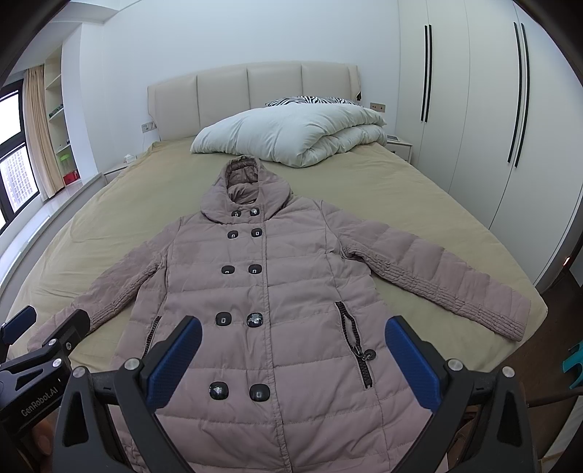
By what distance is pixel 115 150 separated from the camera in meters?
1.561

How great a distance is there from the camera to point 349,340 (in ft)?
0.932

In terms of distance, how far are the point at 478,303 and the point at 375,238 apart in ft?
0.847

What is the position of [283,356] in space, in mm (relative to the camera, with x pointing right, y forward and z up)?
(-12, 265, -135)

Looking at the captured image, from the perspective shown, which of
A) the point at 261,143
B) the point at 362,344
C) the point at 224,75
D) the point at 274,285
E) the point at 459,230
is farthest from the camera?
the point at 224,75

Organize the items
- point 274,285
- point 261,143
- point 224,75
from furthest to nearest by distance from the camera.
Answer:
point 224,75 → point 261,143 → point 274,285

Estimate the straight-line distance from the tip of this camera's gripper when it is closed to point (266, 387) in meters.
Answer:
0.169

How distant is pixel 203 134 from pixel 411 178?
1.152 metres

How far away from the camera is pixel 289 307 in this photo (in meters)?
0.327

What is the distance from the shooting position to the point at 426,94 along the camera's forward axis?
133.3 centimetres

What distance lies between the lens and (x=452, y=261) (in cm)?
37.3

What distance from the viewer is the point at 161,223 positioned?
0.593 meters

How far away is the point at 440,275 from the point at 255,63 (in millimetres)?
2017

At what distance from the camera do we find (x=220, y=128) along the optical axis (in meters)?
1.041

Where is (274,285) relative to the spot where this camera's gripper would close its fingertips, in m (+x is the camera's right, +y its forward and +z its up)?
(-0.031, 0.236, -0.019)

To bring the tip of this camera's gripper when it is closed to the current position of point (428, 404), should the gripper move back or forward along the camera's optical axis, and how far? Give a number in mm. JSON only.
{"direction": "back", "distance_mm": 65}

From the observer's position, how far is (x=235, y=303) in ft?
1.112

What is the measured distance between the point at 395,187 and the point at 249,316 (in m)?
0.677

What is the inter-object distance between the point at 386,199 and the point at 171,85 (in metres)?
1.988

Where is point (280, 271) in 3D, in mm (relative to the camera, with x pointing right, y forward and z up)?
(-21, 389, -35)

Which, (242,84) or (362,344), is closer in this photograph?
(362,344)

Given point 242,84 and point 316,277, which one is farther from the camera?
point 242,84

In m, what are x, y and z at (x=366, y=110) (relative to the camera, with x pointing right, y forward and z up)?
(0.435, 1.083, 0.843)

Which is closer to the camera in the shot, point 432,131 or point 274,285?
point 274,285

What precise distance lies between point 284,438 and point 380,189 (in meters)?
0.738

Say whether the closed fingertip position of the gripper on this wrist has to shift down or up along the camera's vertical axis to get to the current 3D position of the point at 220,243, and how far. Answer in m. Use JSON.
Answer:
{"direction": "up", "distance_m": 0.054}

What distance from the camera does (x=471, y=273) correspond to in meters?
0.343
